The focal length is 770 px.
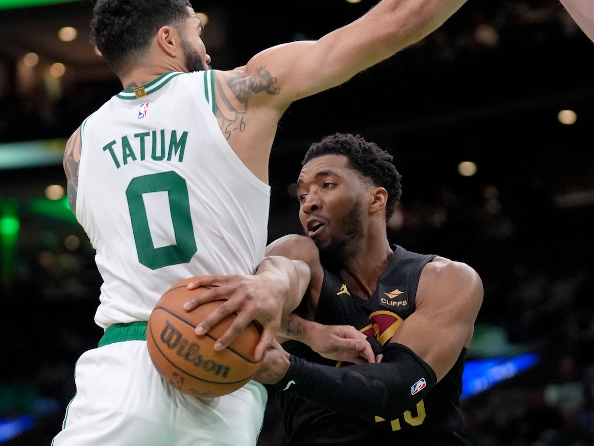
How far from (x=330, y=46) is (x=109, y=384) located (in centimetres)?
150

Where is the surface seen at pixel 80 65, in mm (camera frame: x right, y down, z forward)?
(-4898, -3552, 17331)

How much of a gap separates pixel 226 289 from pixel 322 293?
144cm

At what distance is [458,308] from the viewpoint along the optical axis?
12.9 feet

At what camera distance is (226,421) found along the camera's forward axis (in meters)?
2.83

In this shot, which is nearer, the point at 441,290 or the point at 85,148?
the point at 85,148

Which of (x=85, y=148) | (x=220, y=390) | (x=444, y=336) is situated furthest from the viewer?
(x=444, y=336)

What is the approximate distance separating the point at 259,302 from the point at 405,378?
42.8 inches

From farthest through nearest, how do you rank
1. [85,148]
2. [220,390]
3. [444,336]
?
1. [444,336]
2. [85,148]
3. [220,390]

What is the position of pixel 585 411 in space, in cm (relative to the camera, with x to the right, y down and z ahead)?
(376, 245, 1005)

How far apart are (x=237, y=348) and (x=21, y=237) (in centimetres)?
1683

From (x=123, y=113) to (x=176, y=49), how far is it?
0.42 metres

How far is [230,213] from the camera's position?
2953mm

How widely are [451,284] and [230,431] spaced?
1.63 m

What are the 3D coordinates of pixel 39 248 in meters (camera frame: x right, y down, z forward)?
(-5.99, 0.58, 17.87)

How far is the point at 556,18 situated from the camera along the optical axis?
43.0 ft

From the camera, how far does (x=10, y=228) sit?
724 inches

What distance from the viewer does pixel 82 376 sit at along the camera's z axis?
2940mm

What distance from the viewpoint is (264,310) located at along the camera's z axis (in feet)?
8.85

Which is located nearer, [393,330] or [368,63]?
[368,63]

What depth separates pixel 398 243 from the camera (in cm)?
1334

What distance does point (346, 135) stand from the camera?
189 inches

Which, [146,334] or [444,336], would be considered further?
[444,336]
